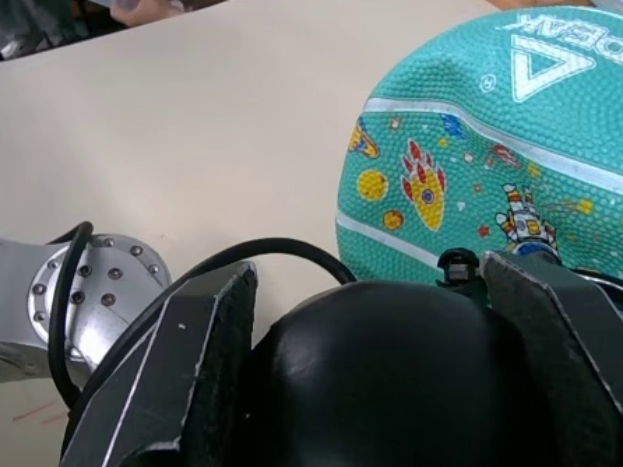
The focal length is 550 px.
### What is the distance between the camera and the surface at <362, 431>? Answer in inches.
2.7 in from the camera.

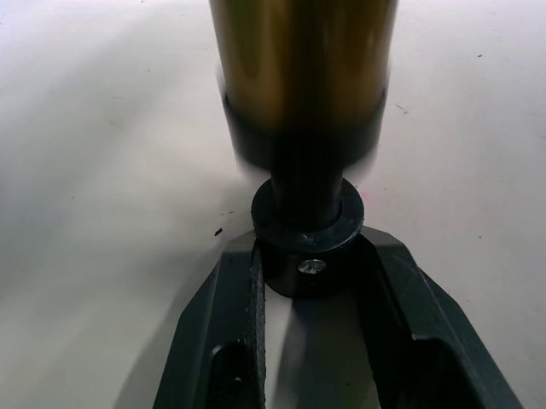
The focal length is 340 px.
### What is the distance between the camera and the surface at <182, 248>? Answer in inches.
4.3 in from the camera.

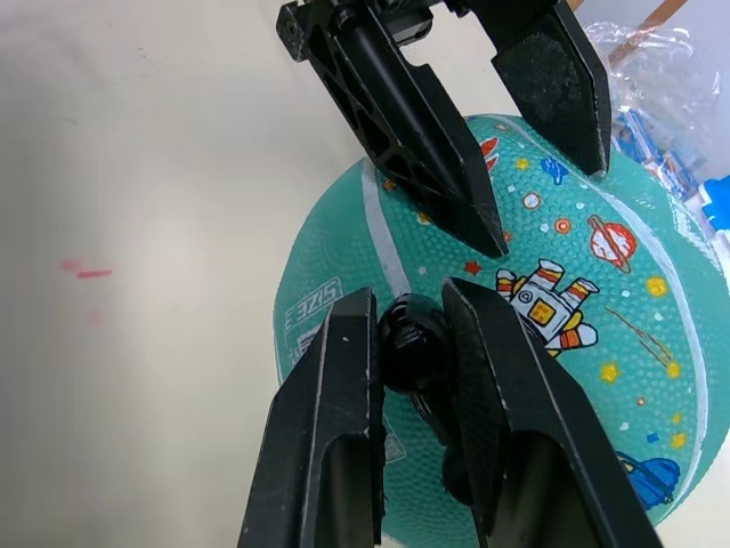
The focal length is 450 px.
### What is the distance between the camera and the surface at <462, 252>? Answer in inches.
4.7 in from the camera.

